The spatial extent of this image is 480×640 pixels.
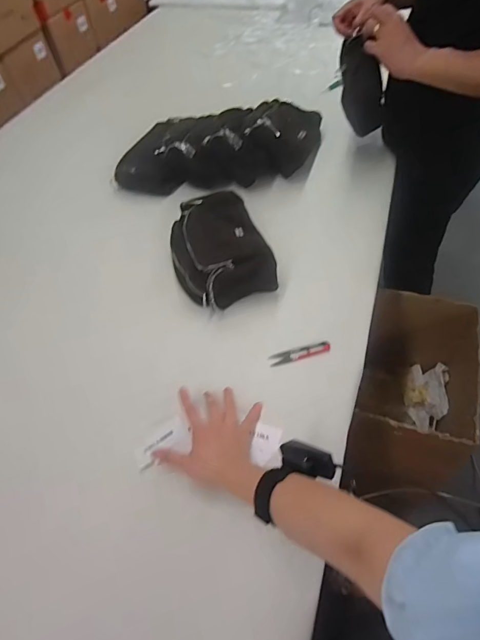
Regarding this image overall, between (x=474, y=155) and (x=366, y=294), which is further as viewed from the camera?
(x=474, y=155)

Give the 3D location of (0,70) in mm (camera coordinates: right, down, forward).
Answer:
(-1216, -1271, 2150)

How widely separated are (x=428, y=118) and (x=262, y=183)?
0.470m

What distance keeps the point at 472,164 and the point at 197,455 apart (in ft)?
3.403

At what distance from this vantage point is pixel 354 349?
2.275ft

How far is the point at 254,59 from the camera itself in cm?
158.8

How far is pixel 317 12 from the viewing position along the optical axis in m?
1.788

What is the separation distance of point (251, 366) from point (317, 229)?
0.334 meters

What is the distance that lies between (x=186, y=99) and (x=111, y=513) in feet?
4.395

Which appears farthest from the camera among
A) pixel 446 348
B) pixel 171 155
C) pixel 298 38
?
pixel 298 38

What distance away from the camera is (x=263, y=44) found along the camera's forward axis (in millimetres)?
1661

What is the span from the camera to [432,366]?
4.305ft

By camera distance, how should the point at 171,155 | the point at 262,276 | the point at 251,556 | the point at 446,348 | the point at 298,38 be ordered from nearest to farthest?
the point at 251,556
the point at 262,276
the point at 171,155
the point at 446,348
the point at 298,38

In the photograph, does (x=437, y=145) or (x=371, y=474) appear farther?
(x=437, y=145)

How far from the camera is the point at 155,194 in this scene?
105.8 centimetres

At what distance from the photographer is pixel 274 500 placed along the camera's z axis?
1.371ft

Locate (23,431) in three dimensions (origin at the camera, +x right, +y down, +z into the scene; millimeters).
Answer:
(-431, 225, 812)

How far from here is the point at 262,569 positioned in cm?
52.9

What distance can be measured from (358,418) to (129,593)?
0.582m

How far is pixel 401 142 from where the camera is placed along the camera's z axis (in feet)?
3.602

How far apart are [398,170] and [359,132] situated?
0.158 meters

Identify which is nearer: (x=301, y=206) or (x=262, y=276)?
(x=262, y=276)

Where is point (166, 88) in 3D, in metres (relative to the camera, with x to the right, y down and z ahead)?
(-0.257, -0.828, 1.474)
